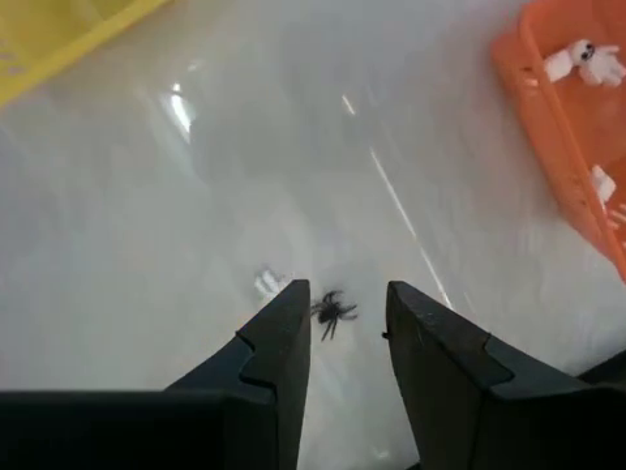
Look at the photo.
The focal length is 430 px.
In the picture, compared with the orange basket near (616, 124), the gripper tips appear lower.
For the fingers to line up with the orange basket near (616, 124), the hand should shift 6.3 inches right.
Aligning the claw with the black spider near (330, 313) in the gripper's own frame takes 0.1 inches left and 3.3 inches down.
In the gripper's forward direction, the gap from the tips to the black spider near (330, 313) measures 5.3 inches.
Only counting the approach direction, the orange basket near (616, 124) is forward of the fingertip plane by 6.1 inches.
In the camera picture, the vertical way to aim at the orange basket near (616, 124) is up.
